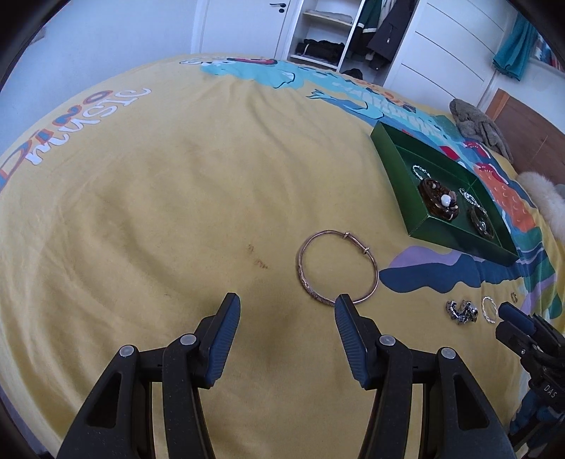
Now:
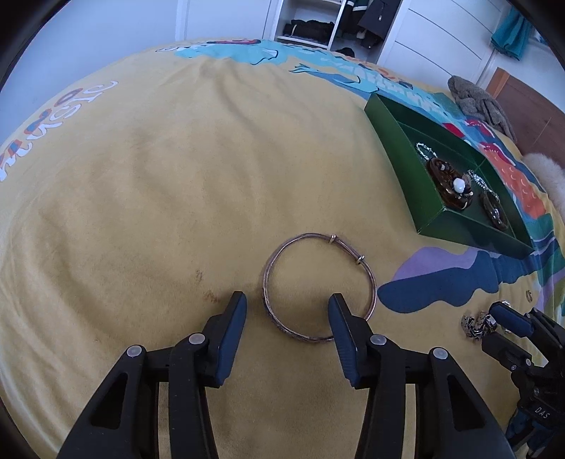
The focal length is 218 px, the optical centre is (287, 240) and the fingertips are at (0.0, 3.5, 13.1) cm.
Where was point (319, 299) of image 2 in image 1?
[338, 275]
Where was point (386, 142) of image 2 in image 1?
[387, 164]
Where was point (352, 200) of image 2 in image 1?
[359, 208]
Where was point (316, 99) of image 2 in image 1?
[331, 125]
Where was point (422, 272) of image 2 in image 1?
[412, 263]
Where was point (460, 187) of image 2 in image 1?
[447, 202]
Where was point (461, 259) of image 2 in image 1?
[445, 258]
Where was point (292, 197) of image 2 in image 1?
[316, 203]
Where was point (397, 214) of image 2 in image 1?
[393, 220]
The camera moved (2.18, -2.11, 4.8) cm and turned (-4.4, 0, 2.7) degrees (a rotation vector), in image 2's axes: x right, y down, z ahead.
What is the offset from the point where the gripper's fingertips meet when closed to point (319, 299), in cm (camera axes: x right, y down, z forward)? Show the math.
Same point in image 1: (338, 275)
Lens distortion: small
Without the rotation = (338, 275) rotated by (4.4, 0, -2.7) degrees = (339, 256)
Disparity in y = 256 − 299 = -43 px
Pixels from centre = 256 − 240 = 16 px
Depth = (focal length × move down − pixels from centre × move ahead) / disparity = (218 × (-2.11) − 16 × 4.8) / (-43) = (-459.98 − 76.8) / (-43) = -536.78 / (-43) = 12.5 cm
Right of the camera = (x − centre x) × depth / focal length = (319 − 287) × 12.5 / 218 = 1.8 cm
Down from the camera = (y − centre y) × depth / focal length = (299 − 240) × 12.5 / 218 = 3.4 cm
From the fingertips = (right, down, depth) − fingertips = (1.8, 3.4, 12.5) − (0.0, 3.5, 13.1) = (1.8, -0.1, -0.6) cm
Between the fingers? yes
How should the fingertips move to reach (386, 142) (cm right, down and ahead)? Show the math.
Same point in image 1: (387, 164)
Lens distortion: too large to triangulate
Estimated depth ≈ 20.7 cm
Right of the camera ≈ 11.1 cm
Down from the camera ≈ -10.9 cm
From the fingertips = (right, down, depth) − fingertips = (11.1, -10.9, 20.7) − (0.0, 3.5, 13.1) = (11.1, -14.4, 7.6) cm
Between the fingers? no
